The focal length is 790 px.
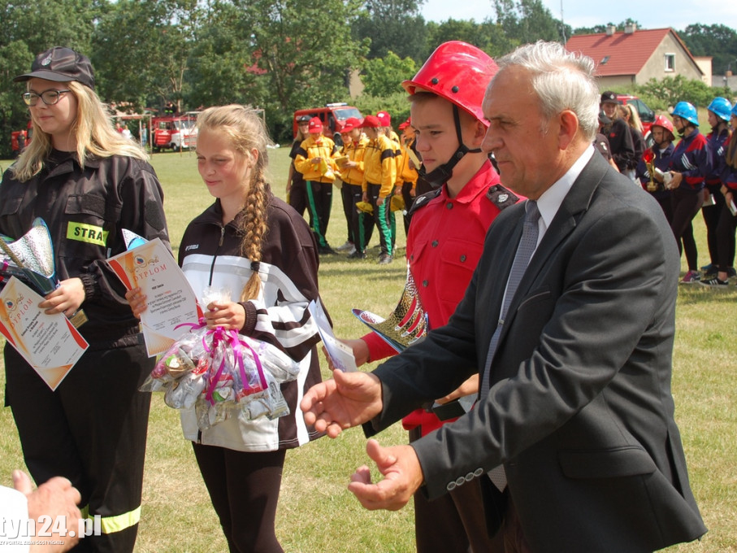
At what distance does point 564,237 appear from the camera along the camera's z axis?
185 cm

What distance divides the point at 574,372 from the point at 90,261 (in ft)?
7.26

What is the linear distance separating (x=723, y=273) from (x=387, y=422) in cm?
890

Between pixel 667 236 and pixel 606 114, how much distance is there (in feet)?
34.2

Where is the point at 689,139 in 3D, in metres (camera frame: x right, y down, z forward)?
(4.06, -1.73, 10.10)

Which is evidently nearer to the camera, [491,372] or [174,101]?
[491,372]

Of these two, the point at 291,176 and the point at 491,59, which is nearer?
the point at 491,59

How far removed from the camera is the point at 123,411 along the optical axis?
3295 mm

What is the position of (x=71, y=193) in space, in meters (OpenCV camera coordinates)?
(-1.20, -0.34, 3.19)

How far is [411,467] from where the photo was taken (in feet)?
5.41

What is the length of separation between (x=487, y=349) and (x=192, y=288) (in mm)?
1339

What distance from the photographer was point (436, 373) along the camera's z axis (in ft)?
7.04

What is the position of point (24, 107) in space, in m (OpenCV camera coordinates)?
(-20.82, -10.21, 47.75)

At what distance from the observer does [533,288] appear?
74.0 inches

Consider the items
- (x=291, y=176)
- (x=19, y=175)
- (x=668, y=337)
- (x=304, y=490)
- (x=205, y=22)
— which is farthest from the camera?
(x=205, y=22)

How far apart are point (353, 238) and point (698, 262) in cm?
518

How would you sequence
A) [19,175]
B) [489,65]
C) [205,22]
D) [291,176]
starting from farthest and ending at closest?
[205,22] → [291,176] → [19,175] → [489,65]

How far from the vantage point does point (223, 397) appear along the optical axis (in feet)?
9.00

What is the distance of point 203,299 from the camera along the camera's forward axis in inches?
114

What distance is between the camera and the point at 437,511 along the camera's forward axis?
2.85m

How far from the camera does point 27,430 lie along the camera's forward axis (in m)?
3.21

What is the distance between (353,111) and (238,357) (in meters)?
32.2

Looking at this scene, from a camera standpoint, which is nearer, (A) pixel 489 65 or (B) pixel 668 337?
(B) pixel 668 337
